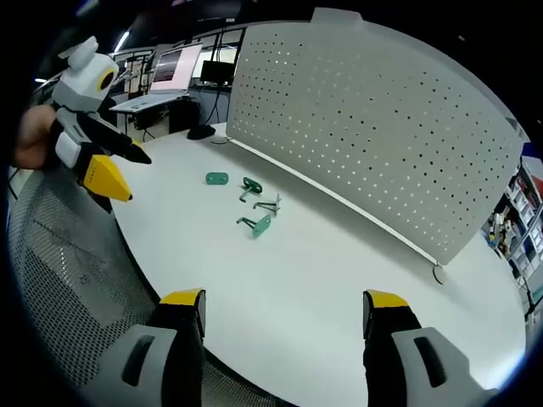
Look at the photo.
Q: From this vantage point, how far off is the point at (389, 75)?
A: 21.1 centimeters.
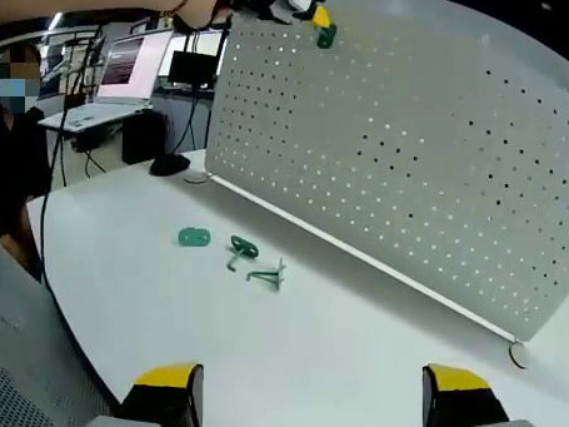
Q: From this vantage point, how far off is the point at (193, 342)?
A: 21.9 centimeters.
